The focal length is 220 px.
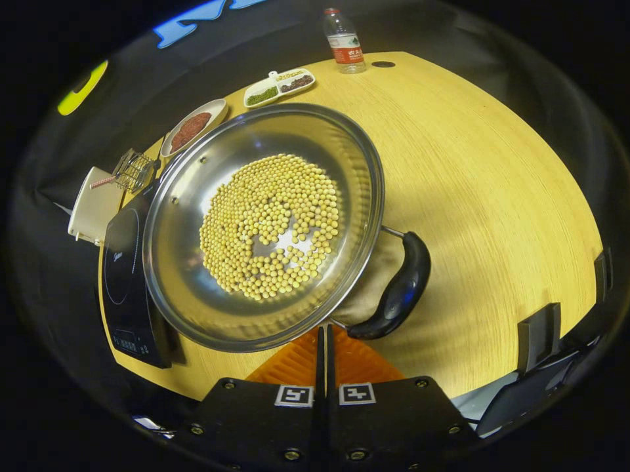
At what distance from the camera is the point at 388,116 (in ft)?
0.782

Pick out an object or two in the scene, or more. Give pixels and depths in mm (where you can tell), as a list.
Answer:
- induction cooktop [127, 288]
- wooden table [491, 196]: 160 mm

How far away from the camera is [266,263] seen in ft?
0.644

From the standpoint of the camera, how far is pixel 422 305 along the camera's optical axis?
15.2 centimetres

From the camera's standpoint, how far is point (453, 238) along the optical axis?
0.162m

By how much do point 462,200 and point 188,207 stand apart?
1.053ft

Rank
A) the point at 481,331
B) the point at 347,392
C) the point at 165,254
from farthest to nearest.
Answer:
1. the point at 165,254
2. the point at 481,331
3. the point at 347,392

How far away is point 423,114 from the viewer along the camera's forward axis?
8.75 inches

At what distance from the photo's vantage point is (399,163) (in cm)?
20.8

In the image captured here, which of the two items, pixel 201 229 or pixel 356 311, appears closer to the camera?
pixel 356 311

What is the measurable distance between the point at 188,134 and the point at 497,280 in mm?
594

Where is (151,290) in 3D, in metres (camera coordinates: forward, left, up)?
(0.169, 0.179, -0.064)

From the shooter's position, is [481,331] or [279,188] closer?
[481,331]

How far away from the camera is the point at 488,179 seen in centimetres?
16.6

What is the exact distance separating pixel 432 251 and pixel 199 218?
0.873ft

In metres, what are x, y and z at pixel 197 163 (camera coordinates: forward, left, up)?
(0.229, 0.155, 0.109)

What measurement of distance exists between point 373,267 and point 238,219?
151 mm

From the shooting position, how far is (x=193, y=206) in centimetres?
24.0
